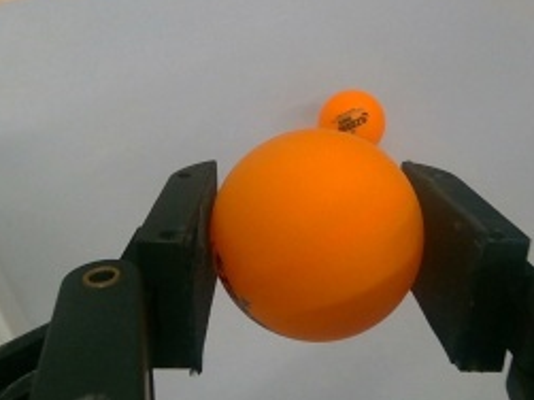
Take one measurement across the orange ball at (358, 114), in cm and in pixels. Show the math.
Physical size ≈ 3.4 cm
Opposite edges: (326, 104), (383, 122)
Apparent size = √((383 − 326)² + (122 − 104)²) = 60 px
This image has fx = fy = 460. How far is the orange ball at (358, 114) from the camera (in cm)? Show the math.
Distance from the camera = focal length × physical size ÷ apparent size = 460 × 3.4 ÷ 60 = 26.1 cm
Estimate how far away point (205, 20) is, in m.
0.329
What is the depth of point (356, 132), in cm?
26.2
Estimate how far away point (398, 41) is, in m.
0.356
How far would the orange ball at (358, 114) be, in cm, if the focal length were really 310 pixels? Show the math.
Distance from the camera = focal length × physical size ÷ apparent size = 310 × 3.4 ÷ 60 = 17.6 cm
